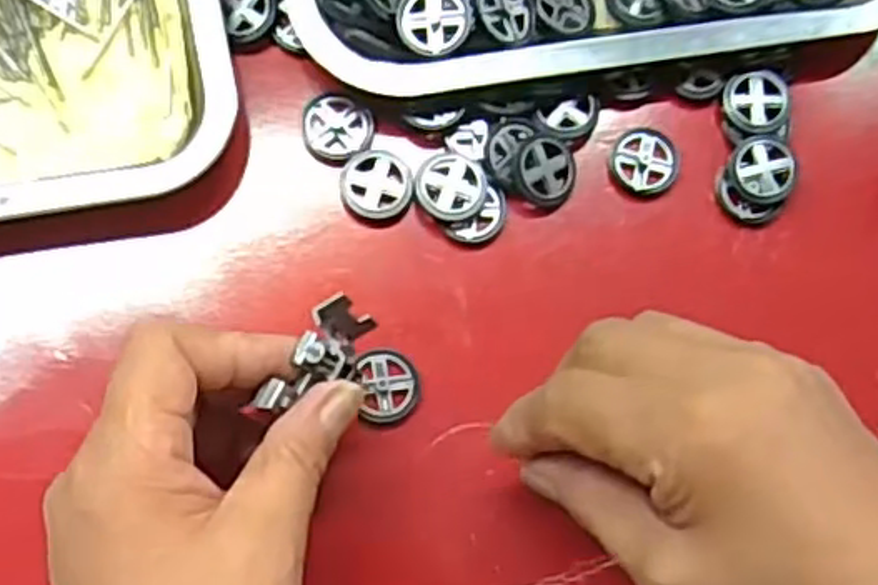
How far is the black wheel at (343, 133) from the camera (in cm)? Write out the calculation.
Edges: (301, 129), (375, 129)
Actual span ~ 2.9 cm
Apparent span = 375 - 301 = 74 px
Focal length ~ 950 px
Distance from the camera = focal length * actual span / apparent span = 950 * 2.9 / 74 = 37.2 cm
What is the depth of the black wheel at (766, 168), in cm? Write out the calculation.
Edges: (727, 172), (797, 172)
Actual span ~ 2.8 cm
Apparent span = 797 - 727 = 70 px
Distance from the camera = focal length * actual span / apparent span = 950 * 2.8 / 70 = 38.0 cm
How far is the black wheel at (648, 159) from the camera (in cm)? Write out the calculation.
Edges: (608, 163), (680, 163)
Actual span ~ 2.9 cm
Apparent span = 680 - 608 = 72 px
Distance from the camera = focal length * actual span / apparent span = 950 * 2.9 / 72 = 38.3 cm
